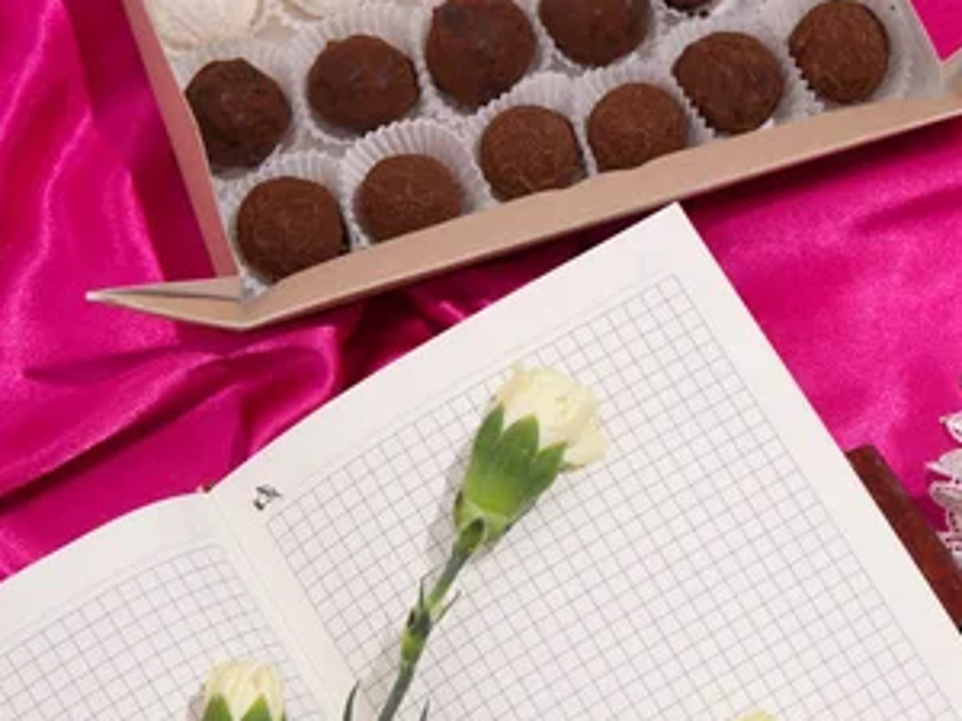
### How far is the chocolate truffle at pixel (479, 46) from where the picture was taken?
84.3 centimeters

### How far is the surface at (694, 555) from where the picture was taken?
75.1 centimeters

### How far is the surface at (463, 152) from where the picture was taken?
85.0 centimeters

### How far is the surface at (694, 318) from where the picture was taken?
76.5 centimeters

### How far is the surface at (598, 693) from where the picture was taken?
74.2 centimeters

